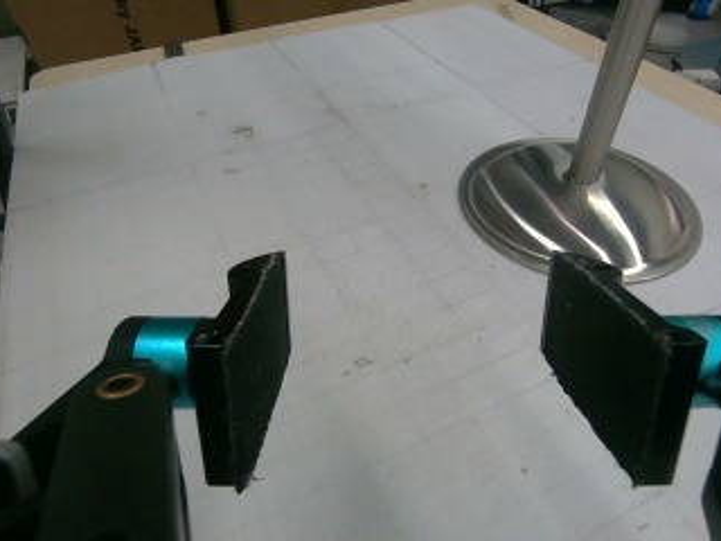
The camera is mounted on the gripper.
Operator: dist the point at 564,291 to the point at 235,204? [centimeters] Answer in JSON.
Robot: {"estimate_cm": 26.4}
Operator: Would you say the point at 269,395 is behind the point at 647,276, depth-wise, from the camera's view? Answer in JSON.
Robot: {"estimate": false}
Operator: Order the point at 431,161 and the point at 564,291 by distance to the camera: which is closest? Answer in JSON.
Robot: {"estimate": "point at 564,291"}
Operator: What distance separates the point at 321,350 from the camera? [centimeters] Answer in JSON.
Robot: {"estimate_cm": 23.8}
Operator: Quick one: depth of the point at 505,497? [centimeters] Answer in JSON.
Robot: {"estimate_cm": 18.7}
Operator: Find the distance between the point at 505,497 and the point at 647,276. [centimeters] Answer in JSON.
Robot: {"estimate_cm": 15.1}
